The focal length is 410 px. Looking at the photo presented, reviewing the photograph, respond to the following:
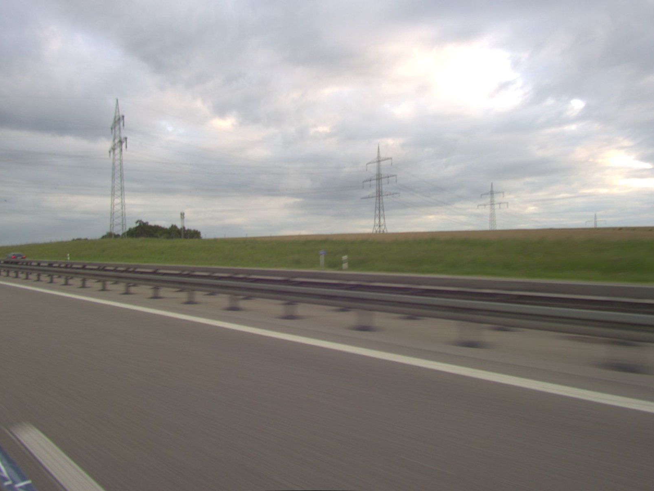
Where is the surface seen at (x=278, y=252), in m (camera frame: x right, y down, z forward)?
(-5.03, 0.73, 41.75)

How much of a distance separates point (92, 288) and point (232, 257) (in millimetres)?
24419

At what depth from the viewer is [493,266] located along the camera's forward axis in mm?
24008

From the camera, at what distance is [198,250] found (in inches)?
2030

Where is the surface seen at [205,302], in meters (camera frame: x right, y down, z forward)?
(-3.71, 1.67, 12.29)

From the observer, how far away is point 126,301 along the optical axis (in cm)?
1178

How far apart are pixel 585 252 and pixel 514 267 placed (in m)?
3.69

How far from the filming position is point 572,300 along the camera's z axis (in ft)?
25.7

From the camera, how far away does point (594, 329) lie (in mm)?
5210

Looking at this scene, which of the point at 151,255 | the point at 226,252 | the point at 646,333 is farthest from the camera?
the point at 151,255

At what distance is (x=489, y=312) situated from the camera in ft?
19.8

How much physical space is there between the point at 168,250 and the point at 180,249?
94.1 inches

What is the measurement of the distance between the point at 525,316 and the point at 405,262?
22474 mm

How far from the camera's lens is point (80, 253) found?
232ft

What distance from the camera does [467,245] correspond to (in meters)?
32.0

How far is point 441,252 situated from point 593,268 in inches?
400

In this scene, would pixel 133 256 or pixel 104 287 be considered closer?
pixel 104 287

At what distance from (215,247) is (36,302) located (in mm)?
39603

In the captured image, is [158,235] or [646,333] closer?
[646,333]

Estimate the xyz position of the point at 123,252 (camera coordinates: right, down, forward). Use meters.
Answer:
(-30.76, 1.05, 60.49)

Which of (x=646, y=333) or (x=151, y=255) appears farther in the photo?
(x=151, y=255)

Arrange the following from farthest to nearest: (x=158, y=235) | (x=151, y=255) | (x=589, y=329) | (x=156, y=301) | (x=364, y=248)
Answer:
1. (x=158, y=235)
2. (x=151, y=255)
3. (x=364, y=248)
4. (x=156, y=301)
5. (x=589, y=329)

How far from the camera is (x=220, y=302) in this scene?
39.7ft
